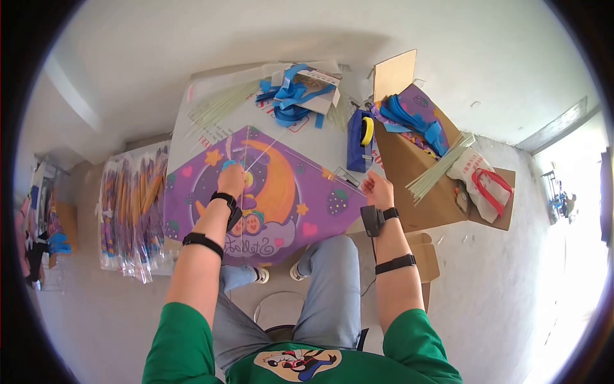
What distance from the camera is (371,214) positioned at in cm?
41.6

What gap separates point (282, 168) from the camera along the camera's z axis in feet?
2.02

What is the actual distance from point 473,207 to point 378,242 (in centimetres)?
60.9

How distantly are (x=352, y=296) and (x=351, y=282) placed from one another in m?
0.04

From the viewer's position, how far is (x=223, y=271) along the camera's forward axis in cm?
60.9

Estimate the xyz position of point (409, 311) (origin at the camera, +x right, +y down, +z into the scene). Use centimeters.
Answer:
(17.4, 20.8, 28.1)

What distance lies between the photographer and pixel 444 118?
29.89 inches

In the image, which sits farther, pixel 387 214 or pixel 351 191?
pixel 351 191

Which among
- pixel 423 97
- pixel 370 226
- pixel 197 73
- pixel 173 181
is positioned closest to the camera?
pixel 370 226

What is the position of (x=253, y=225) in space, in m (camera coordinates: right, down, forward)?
(-0.179, 0.084, 0.556)

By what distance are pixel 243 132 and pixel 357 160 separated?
395mm

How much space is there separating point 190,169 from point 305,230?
0.43m

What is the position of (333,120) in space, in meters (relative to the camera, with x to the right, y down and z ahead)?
(0.074, -0.287, 0.697)

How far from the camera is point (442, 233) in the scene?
3.746 ft

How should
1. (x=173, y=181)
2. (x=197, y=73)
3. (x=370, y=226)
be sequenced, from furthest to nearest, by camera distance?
(x=197, y=73) > (x=173, y=181) > (x=370, y=226)

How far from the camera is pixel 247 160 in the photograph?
60.3 centimetres

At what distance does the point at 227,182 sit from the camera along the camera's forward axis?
0.46 metres

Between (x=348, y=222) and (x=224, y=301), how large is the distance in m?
0.46

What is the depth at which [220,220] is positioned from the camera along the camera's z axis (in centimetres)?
37.5

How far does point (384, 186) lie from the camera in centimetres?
45.8

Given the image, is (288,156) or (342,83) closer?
(288,156)

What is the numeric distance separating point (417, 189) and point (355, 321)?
1.553 ft
